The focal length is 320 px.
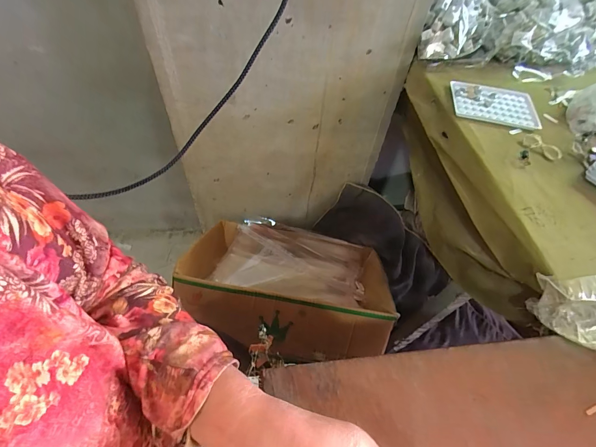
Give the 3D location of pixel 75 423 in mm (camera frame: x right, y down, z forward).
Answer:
(-137, 123, 195)

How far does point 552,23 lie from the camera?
584mm

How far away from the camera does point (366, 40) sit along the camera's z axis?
59.1 centimetres

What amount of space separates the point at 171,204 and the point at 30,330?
39.04 inches

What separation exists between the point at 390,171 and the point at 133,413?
3.604ft

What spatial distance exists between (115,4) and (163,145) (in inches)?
13.61

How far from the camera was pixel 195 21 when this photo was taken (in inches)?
17.88

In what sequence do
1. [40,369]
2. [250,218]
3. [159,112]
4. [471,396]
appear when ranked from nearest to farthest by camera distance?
[40,369]
[471,396]
[159,112]
[250,218]

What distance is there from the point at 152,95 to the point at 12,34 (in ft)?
0.912

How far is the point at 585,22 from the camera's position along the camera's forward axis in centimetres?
63.4

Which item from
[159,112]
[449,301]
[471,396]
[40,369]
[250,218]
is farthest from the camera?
[250,218]

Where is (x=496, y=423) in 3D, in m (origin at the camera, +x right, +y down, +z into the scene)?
(0.183, 0.185, 0.293)

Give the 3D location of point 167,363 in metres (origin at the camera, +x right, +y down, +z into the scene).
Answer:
(-0.099, 0.106, 0.240)

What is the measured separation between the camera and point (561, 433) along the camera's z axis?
29.2cm

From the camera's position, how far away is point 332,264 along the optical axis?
862 millimetres

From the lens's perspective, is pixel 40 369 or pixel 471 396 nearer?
pixel 40 369

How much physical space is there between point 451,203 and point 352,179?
1.009 ft

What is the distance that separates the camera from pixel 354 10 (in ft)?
1.862

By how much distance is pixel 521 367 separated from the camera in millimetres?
321

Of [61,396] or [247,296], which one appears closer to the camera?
[61,396]

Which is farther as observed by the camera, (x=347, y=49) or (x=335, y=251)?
(x=335, y=251)

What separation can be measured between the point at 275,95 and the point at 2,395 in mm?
549

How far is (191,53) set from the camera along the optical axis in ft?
1.645
